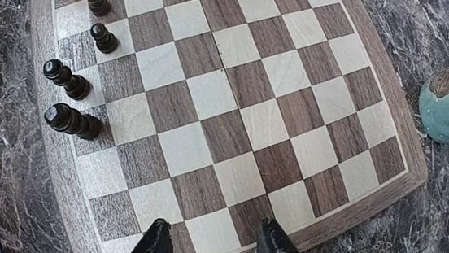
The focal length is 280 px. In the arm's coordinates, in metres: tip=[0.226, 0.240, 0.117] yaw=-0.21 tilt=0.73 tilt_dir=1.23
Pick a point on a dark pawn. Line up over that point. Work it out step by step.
Dark pawn: pixel (77, 87)
Going straight down, the gripper lands at: (201, 204)
Error right in the image ≈ -0.083 m
Error up in the image ≈ 0.074 m
Image right, in the arm's axes = (cos(yaw), sin(yaw)) = (cos(-0.21), sin(-0.21)) = (0.978, -0.208)
Image up, in the arm's axes = (-sin(yaw), cos(yaw)) = (0.208, 0.978)
Move = error right · image right + error up · image up = -0.083 · (0.978, -0.208) + 0.074 · (0.208, 0.978) = (-0.066, 0.090) m
Goal = tip + move = (0.226, 0.240) + (-0.066, 0.090) = (0.160, 0.330) m
Distance to move = √((-0.066)² + 0.090²) = 0.112 m
Lined up before the move (within 0.02 m)? 0.112 ≥ 0.02, so no
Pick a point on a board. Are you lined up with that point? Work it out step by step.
Board: pixel (247, 98)
Going straight down, the gripper lands at: (201, 204)
Error right in the image ≈ 0.033 m
Error up in the image ≈ 0.072 m
Image right, in the arm's axes = (cos(yaw), sin(yaw)) = (cos(-0.21), sin(-0.21)) = (0.978, -0.208)
Image up, in the arm's axes = (-sin(yaw), cos(yaw)) = (0.208, 0.978)
Move = error right · image right + error up · image up = 0.033 · (0.978, -0.208) + 0.072 · (0.208, 0.978) = (0.047, 0.064) m
Goal = tip + move = (0.226, 0.240) + (0.047, 0.064) = (0.273, 0.304) m
Distance to move = √(0.047² + 0.064²) = 0.079 m
Lined up (within 0.02 m)? 0.079 ≥ 0.02, so no
